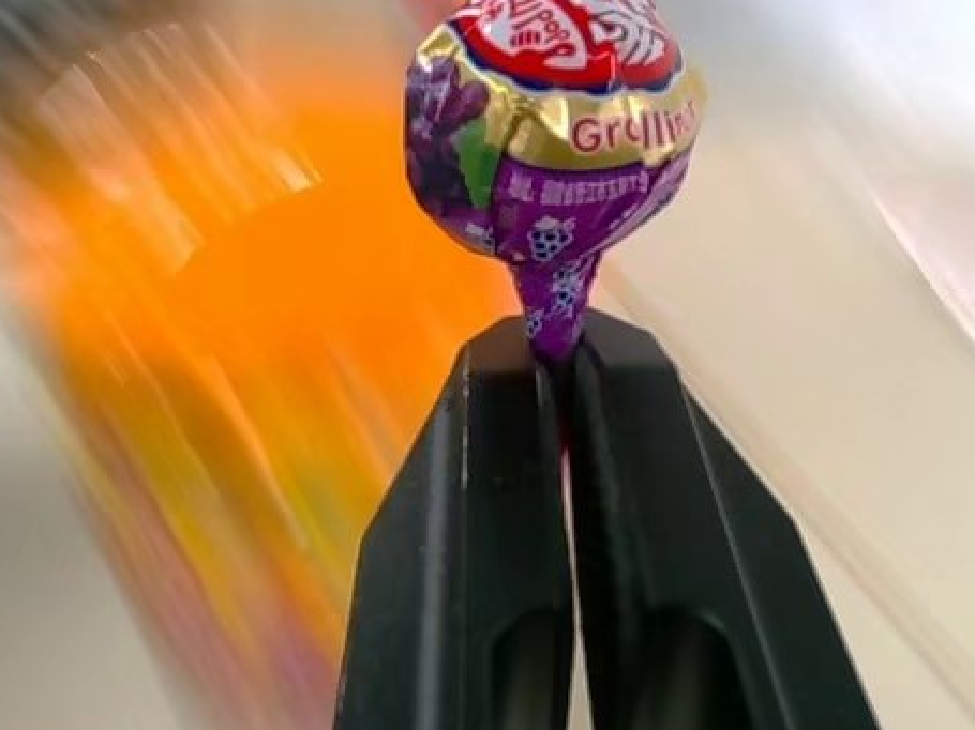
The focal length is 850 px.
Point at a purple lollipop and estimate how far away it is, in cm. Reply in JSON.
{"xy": [551, 142], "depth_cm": 7.1}
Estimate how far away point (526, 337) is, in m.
0.09
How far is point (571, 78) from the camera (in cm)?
7.2
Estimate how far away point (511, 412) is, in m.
0.07
